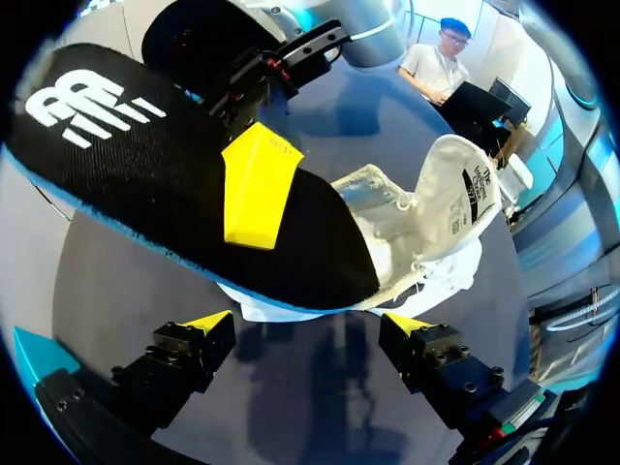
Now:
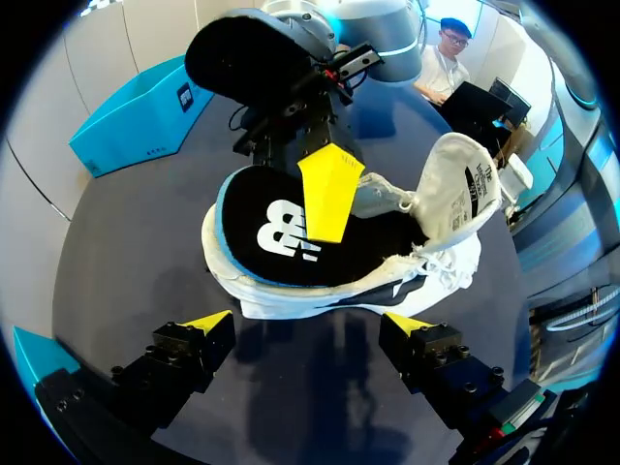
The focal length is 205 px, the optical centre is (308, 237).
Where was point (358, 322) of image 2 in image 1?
[358, 322]
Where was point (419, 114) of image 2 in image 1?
[418, 114]
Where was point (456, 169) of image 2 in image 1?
[454, 171]
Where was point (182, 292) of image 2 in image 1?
[183, 293]
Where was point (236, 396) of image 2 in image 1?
[237, 397]
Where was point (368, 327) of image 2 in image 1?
[368, 328]
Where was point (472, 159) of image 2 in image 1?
[469, 161]
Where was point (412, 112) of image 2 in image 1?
[411, 113]
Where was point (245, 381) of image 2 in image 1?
[246, 381]
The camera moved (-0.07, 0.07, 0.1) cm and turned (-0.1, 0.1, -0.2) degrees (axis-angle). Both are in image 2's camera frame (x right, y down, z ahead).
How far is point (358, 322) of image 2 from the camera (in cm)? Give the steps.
Match in image 1: (358, 322)
Lens distortion: too large to triangulate
Estimated depth ≈ 19.6 cm
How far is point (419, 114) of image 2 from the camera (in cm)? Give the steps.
Match in image 1: (418, 114)
Lens distortion: too large to triangulate
Estimated depth ≈ 41.0 cm
